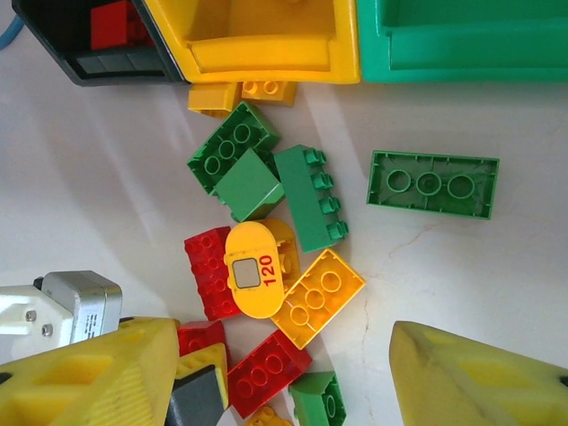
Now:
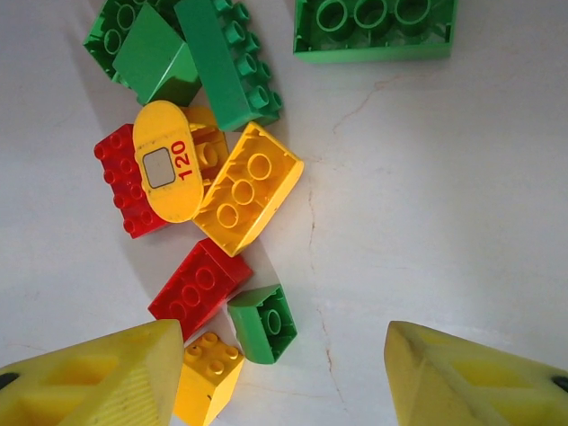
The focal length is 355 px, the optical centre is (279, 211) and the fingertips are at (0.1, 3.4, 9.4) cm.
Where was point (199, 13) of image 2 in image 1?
[294, 165]
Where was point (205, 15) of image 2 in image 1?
[299, 166]
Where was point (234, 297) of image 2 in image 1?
[294, 380]
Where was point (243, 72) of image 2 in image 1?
[325, 211]
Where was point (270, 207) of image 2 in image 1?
[337, 313]
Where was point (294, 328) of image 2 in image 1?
[344, 410]
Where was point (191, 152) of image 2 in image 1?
[277, 265]
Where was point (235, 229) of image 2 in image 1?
[304, 327]
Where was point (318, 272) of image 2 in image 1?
[368, 366]
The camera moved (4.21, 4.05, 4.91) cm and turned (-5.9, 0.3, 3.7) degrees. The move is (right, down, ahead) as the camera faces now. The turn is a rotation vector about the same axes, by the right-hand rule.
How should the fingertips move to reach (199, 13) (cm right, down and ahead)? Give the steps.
Match in image 1: (294, 165)
Lens distortion: small
Corrected for the turn = (294, 165) rotated by (5.9, -0.3, -3.7) degrees = (288, 126)
Shift in y = 126 - 13 = 113 px
Pixels from centre = 126 - 211 = -85 px
Depth = (focal length * move down - pixels from centre * move ahead) / shift = (355 * 4.05 - (-85) * 4.91) / 113 = (1437.75 - (-417.35)) / 113 = 1855.1 / 113 = 16.4 cm
Right of the camera = (x - centre x) * depth / focal length = (199 - 279) * 16.4 / 355 = -3.7 cm
Down from the camera = (y - centre y) * depth / focal length = (13 - 211) * 16.4 / 355 = -9.1 cm
From the fingertips = (right, down, depth) - fingertips = (-3.7, -9.1, 16.4) - (0.1, 3.4, 9.4) = (-3.8, -12.5, 7.0) cm
Would closing now pinch that exact spot? no
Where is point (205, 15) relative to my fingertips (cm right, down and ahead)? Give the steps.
Match in image 1: (299, 166)
Lens distortion: small
Corrected for the turn = (299, 166) rotated by (5.9, -0.3, -3.7) degrees = (293, 127)
Shift in y = 127 - 15 = 112 px
Pixels from centre = 127 - 211 = -84 px
Depth = (focal length * move down - pixels from centre * move ahead) / shift = (355 * 4.05 - (-84) * 4.91) / 112 = (1437.75 - (-412.44)) / 112 = 1850.19 / 112 = 16.5 cm
Right of the camera = (x - centre x) * depth / focal length = (205 - 279) * 16.5 / 355 = -3.4 cm
Down from the camera = (y - centre y) * depth / focal length = (15 - 211) * 16.5 / 355 = -9.1 cm
From the fingertips = (right, down, depth) - fingertips = (-3.4, -9.1, 16.5) - (0.1, 3.4, 9.4) = (-3.5, -12.5, 7.1) cm
Would closing now pinch that exact spot? no
